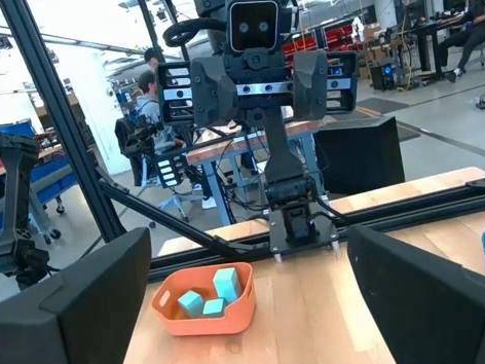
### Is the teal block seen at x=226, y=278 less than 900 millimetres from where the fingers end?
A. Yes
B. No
A.

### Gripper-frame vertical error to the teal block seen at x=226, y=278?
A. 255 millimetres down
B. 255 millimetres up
A.

